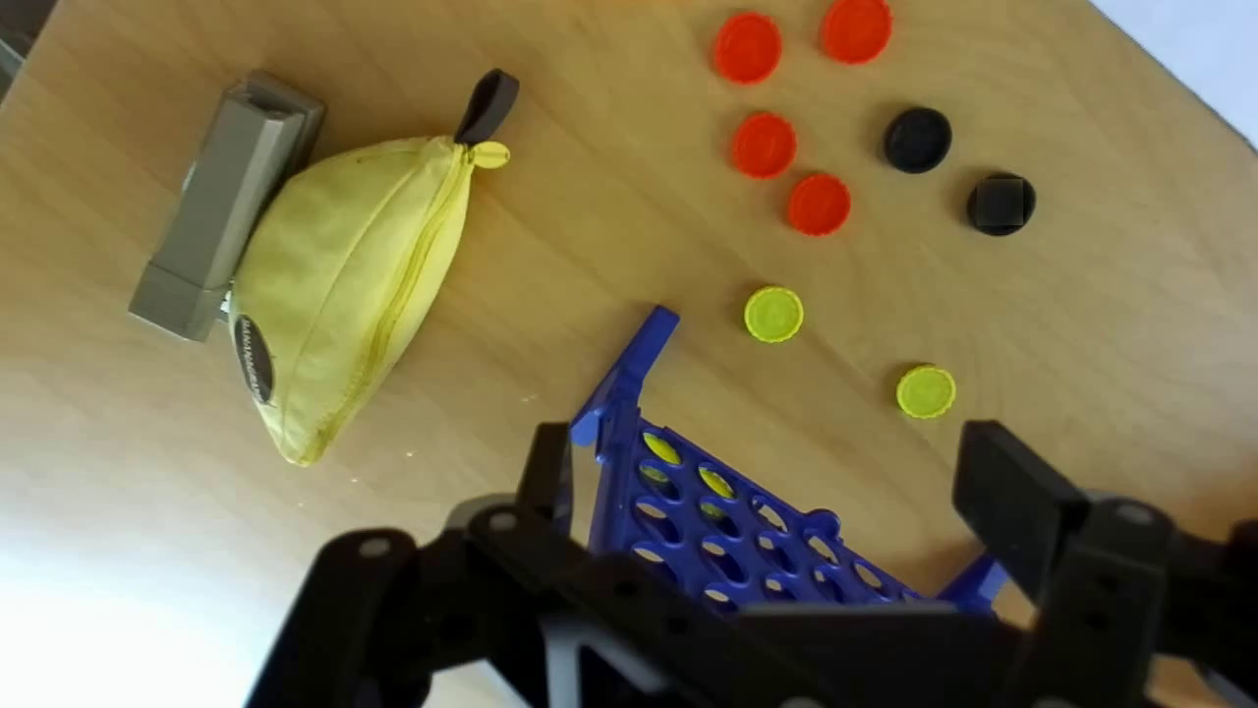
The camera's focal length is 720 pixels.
In standard pixel coordinates, does the yellow disc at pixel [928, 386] have a smaller x-coordinate than the yellow pouch? Format: JSON
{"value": "no"}
A sideways reach starts at the yellow token at pixel [774, 308] and ends at the yellow pouch. Which image direction is that, right or left? Format: JSON
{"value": "left"}
Imagine wiping the image blank with a sideways stroke beginning at the left border. Does the yellow disc vanish ahead of the centre point? Format: JSON
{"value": "no"}
